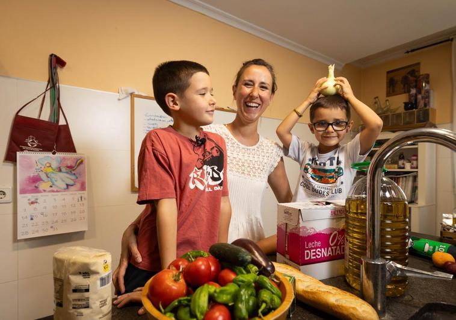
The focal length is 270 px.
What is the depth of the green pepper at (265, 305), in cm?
40.3
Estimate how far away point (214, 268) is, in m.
0.49
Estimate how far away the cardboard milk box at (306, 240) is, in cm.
74.1
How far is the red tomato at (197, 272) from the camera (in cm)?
46.2
